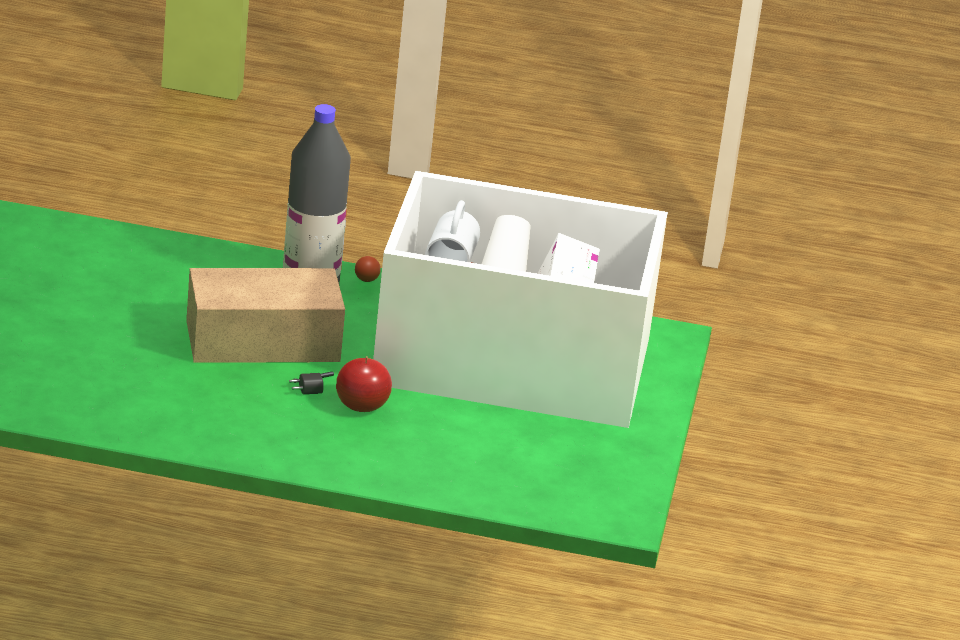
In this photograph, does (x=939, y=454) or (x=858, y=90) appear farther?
(x=858, y=90)

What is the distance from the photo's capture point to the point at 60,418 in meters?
4.52

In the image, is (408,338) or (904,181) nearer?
(408,338)

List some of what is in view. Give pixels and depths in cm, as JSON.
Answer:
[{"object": "bottle", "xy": [317, 196], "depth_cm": 476.1}, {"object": "plug", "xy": [309, 383], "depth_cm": 462.6}]

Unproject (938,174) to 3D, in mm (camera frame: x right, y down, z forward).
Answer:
(969, -307, 6801)

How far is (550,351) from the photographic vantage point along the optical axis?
15.111ft

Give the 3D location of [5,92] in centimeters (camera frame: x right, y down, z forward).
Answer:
(-98.8, -47.3, 669.8)

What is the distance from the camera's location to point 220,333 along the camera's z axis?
4664 mm

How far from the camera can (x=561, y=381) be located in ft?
15.18

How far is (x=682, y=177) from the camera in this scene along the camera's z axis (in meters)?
6.67

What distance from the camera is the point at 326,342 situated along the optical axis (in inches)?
185.14

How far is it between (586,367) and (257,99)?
2325mm

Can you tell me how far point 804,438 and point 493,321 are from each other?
4.546 ft

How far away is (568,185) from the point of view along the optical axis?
21.628ft

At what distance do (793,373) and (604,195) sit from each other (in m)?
0.72

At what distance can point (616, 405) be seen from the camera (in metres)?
4.63

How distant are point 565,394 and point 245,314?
18.77 inches

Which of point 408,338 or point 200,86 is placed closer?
point 408,338
